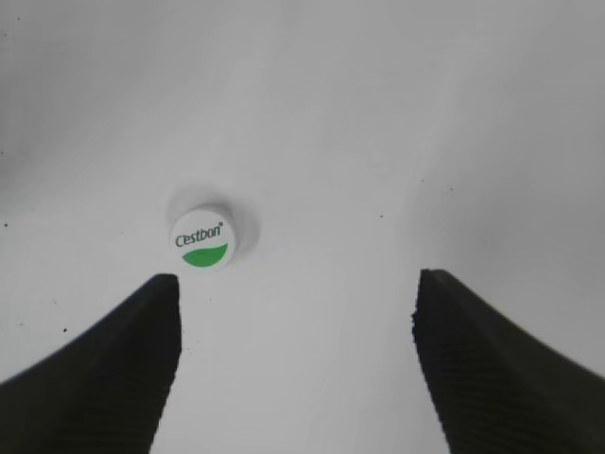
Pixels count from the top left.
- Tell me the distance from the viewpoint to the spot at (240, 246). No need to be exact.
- 22 cm
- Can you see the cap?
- yes
